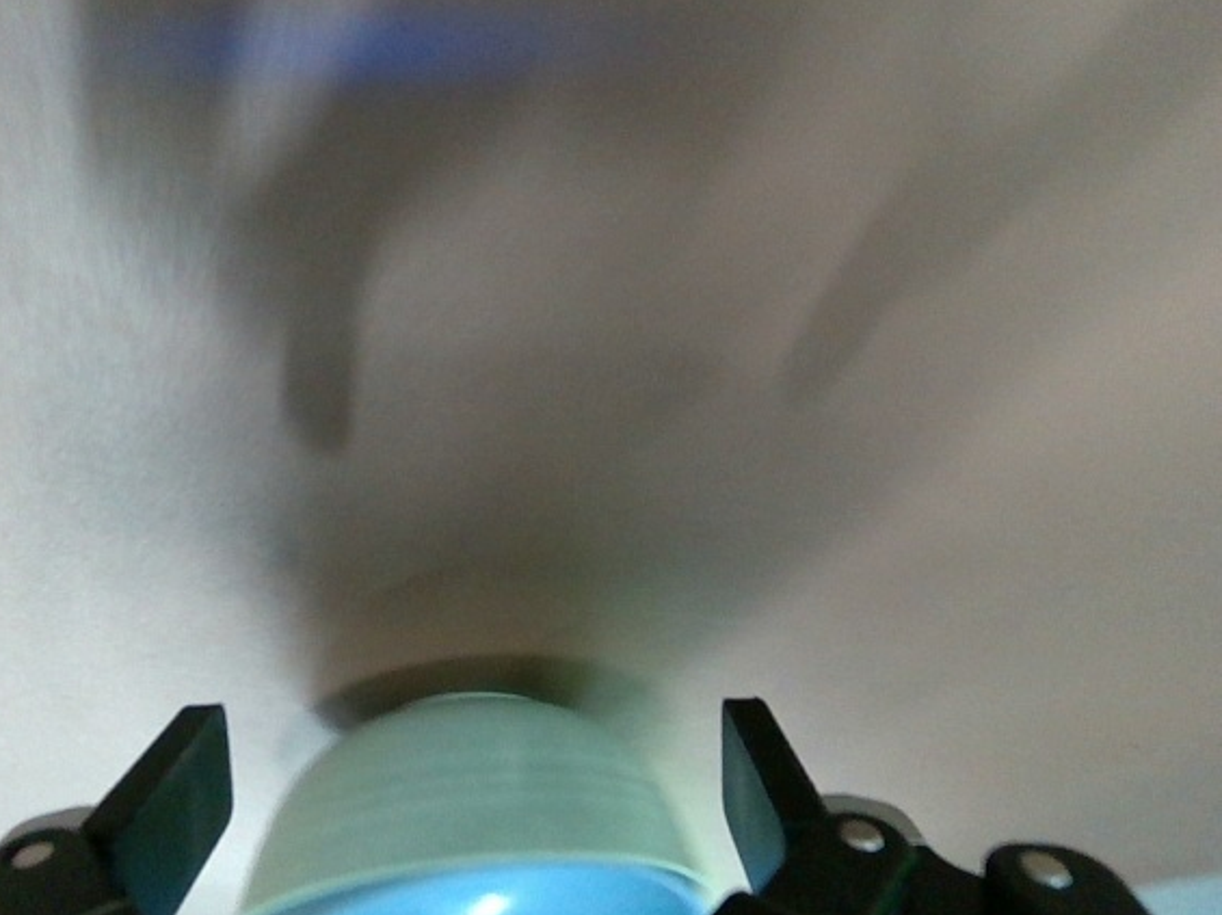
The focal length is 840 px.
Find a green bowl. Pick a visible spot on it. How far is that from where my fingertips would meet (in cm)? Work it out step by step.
Where the fingertips would meet: at (479, 710), depth ≈ 16.4 cm
Green bowl: at (466, 781), depth ≈ 21.6 cm
Ahead = object depth − fingertip depth = 21.6 − 16.4 = 5.2 cm
Right of the fingertips ≈ -0.7 cm
Down from the fingertips ≈ 3.8 cm
Distance = √(ahead² + right² + down²) = √(5.2² + (-0.7)² + 3.8²) = 6.5 cm
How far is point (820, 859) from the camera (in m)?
0.10
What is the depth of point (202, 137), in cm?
12.1
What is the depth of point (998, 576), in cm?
25.1
